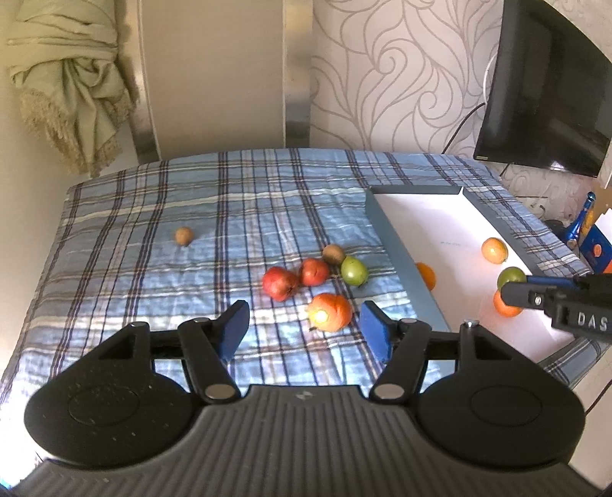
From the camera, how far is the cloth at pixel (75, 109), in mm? ~332mm.
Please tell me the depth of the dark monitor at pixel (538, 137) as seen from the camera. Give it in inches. ~24.4in.
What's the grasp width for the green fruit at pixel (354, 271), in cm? ~3.1cm.
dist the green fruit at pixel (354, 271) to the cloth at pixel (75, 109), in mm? ~516mm.
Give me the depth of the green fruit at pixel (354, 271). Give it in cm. ~29.1cm.
